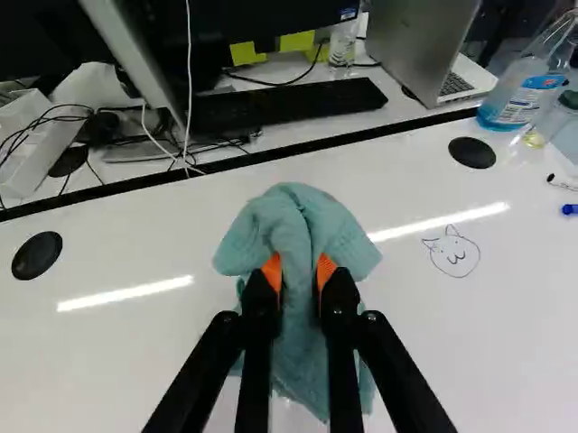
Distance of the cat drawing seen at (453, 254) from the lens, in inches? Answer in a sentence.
The camera sees the cat drawing seen at (453, 254) at a depth of 13.2in.
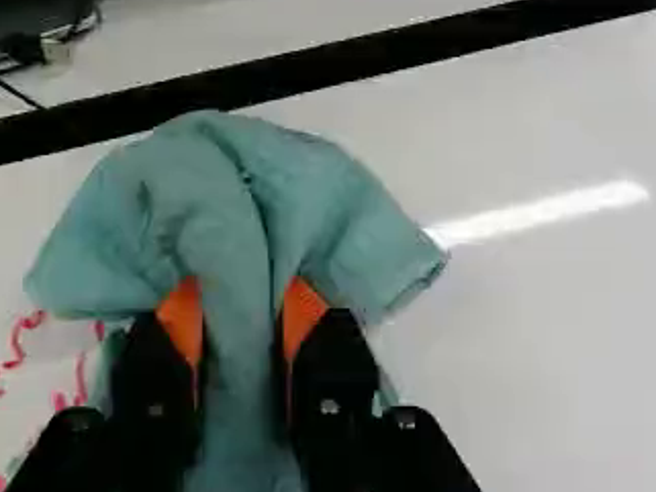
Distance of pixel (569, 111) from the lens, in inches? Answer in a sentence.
The camera sees pixel (569, 111) at a depth of 11.0in.
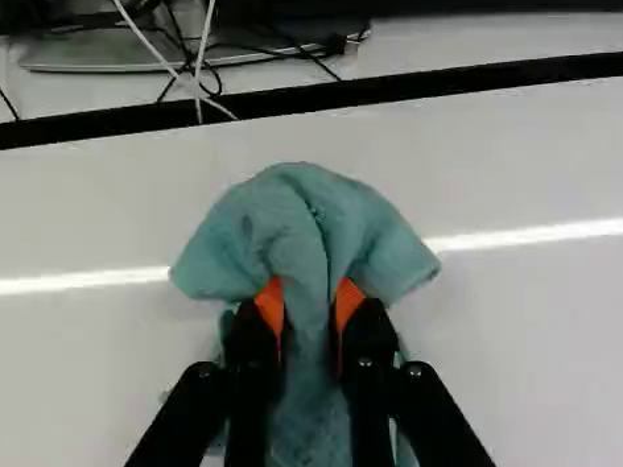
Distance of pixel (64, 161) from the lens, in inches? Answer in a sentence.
The camera sees pixel (64, 161) at a depth of 10.2in.
